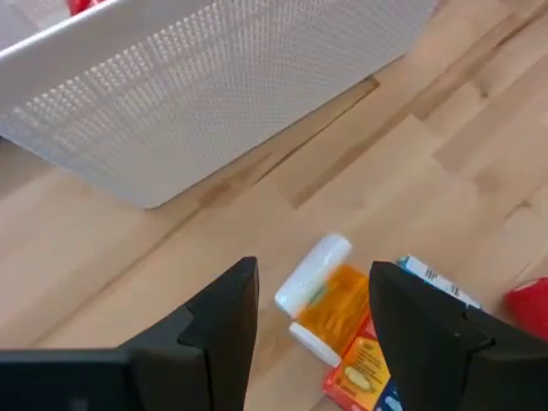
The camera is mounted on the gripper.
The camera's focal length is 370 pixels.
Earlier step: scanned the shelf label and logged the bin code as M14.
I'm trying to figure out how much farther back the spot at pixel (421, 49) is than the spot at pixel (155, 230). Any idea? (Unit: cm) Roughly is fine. 8 cm
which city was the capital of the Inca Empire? Cusco
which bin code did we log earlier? M14
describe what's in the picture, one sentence Two black gripper fingers reach toward an orange container with white ends and a colorful small box, with a white perforated basket at the top left and a red object at the right edge.
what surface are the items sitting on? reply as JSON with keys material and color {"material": "wood", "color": "light brown"}
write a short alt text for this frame A black gripper hovers over a few small items beside a white basket.
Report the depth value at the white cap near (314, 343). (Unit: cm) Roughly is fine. 29 cm
